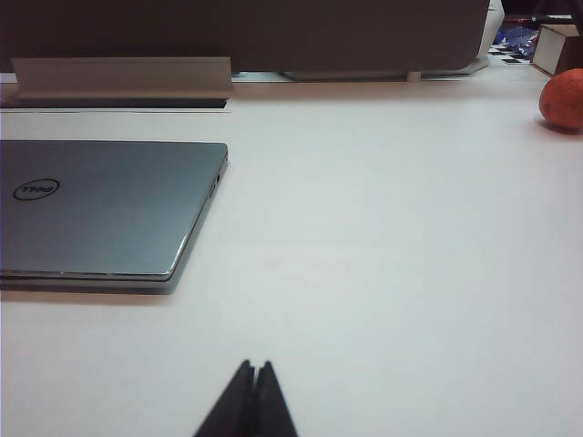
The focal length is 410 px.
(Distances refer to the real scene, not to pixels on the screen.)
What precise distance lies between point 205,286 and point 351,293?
0.110 metres

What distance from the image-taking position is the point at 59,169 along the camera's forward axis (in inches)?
16.85

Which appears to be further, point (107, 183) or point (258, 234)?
point (107, 183)

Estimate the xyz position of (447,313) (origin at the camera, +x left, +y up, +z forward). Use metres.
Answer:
(-0.105, -0.067, 0.288)

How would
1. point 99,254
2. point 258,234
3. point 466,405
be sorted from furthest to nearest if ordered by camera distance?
point 258,234 > point 99,254 > point 466,405

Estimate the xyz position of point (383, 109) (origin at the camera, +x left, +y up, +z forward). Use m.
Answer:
(-0.132, 0.163, 0.627)

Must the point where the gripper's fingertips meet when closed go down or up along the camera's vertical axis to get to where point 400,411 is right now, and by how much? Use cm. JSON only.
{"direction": "down", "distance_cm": 7.0}

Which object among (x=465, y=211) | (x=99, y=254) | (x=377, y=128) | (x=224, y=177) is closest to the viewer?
(x=99, y=254)

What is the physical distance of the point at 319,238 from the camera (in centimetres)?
36.2

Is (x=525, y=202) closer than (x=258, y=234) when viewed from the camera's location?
No

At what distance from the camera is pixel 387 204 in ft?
1.337

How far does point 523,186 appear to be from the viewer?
43.4 cm

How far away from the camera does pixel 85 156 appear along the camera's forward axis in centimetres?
45.4

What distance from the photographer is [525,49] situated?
0.896 metres

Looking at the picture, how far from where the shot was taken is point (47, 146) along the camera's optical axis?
1.568 ft

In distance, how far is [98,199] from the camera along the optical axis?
0.380 meters

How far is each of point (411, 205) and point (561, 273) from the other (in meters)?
0.137

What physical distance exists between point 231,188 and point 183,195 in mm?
63

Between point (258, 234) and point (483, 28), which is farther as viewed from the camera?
point (483, 28)

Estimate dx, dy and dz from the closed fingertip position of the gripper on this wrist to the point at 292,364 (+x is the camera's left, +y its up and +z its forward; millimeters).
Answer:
(-7, -54, 160)

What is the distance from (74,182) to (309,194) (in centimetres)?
23.1

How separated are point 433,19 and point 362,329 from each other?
58.1 cm

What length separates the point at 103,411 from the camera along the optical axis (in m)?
0.231

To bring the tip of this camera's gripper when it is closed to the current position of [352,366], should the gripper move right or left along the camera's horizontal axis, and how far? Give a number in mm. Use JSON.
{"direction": "right", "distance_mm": 43}

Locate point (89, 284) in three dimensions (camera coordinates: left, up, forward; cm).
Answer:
(15.0, -4.9, 30.2)

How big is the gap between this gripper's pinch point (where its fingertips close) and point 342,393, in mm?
161

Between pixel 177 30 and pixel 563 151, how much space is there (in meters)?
0.592
